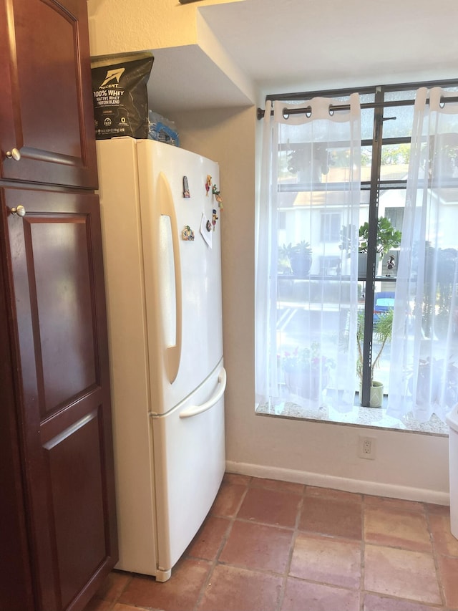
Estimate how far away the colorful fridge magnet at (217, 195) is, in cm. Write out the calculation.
Opposite edges: (212, 185), (222, 209)
Actual size ≈ 12.4 cm
Size in pixels = sqrt((222 - 212)^2 + (209 - 185)^2) = 26 px
Focal length ≈ 440 px
Depth = focal length * actual size / size in pixels = 440 * 12.4 / 26 = 209.8 cm
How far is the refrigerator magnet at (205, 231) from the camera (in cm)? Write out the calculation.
Opposite edges: (203, 213), (210, 248)
Actual size ≈ 15.9 cm
Size in pixels = sqrt((210 - 203)^2 + (248 - 213)^2) = 36 px
Depth = focal length * actual size / size in pixels = 440 * 15.9 / 36 = 194.3 cm
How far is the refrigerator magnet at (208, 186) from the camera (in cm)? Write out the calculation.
Opposite edges: (208, 174), (208, 195)
Actual size ≈ 9.3 cm
Size in pixels = 195 - 174 = 21 px
Depth = focal length * actual size / size in pixels = 440 * 9.3 / 21 = 194.9 cm
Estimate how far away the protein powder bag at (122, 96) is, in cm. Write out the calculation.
Opposite edges: (122, 55), (122, 137)
Actual size ≈ 28.2 cm
Size in pixels = 137 - 55 = 82 px
Depth = focal length * actual size / size in pixels = 440 * 28.2 / 82 = 151.3 cm
